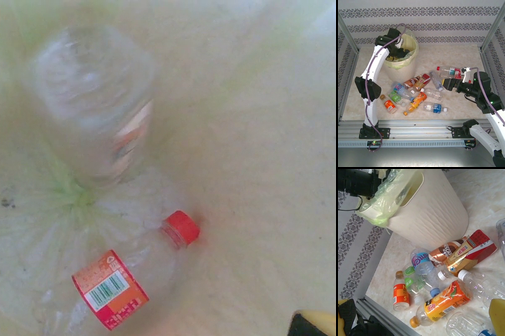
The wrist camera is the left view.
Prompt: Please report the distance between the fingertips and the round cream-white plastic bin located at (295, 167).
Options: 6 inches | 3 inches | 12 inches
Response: 12 inches

